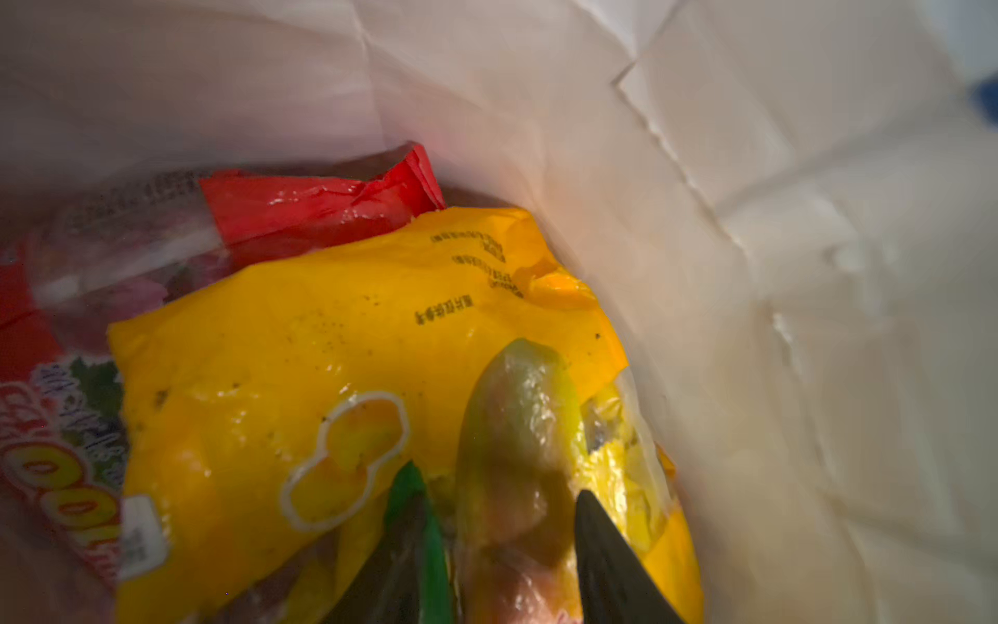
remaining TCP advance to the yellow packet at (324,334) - 0.012 m
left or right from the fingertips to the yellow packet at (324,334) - left
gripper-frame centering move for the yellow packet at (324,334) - left: 0.041 m / up: 0.046 m
